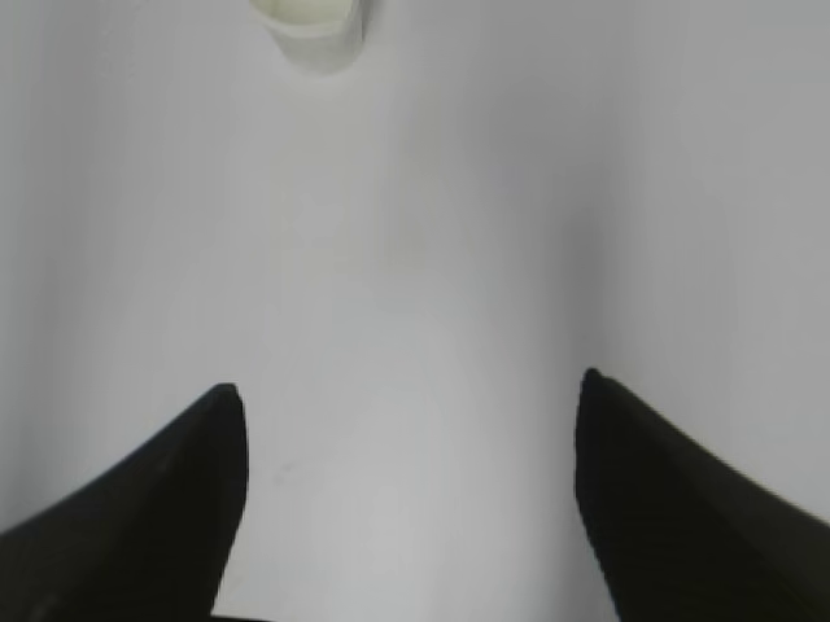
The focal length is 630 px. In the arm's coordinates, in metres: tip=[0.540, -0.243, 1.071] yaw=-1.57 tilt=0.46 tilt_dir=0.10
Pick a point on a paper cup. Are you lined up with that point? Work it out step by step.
Paper cup: at (311, 34)
Spot straight below the gripper: (425, 342)
Gap right in the image ~ -0.063 m
Gap up in the image ~ 0.179 m
Image right, in the arm's axes = (cos(yaw), sin(yaw)) = (cos(-1.57), sin(-1.57)) = (0.001, -1.000)
Image up, in the arm's axes = (-sin(yaw), cos(yaw)) = (1.000, 0.001)
Move = gap right * image right + gap up * image up = -0.063 * (0.001, -1.000) + 0.179 * (1.000, 0.001) = (0.179, 0.063) m
Target = tip + move = (0.540, -0.243) + (0.179, 0.063) = (0.719, -0.180) m
Length of the move = sqrt(0.179**2 + 0.063**2) = 0.190 m
Lined up (within 0.02 m)? 0.190 >= 0.02, so no
